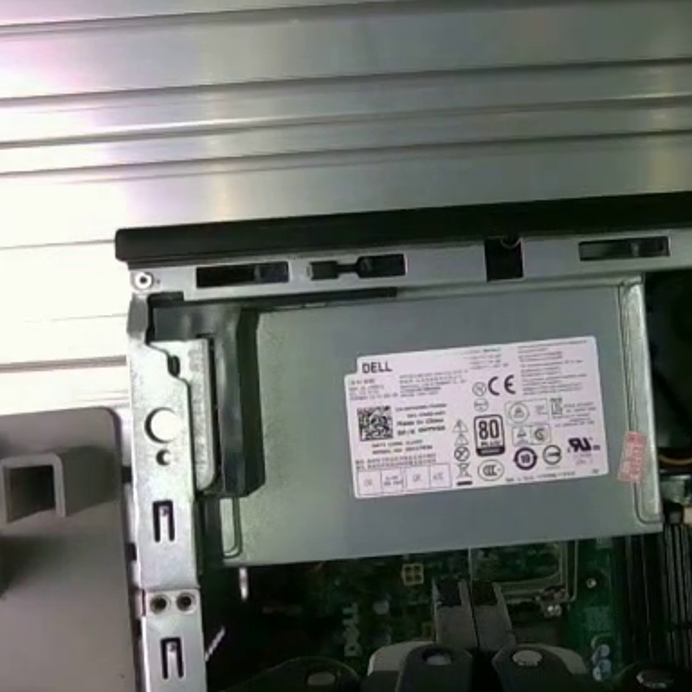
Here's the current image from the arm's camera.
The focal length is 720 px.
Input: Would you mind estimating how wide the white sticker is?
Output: 4.2 cm
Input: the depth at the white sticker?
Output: 21.6 cm
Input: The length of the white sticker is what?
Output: 7.7 cm
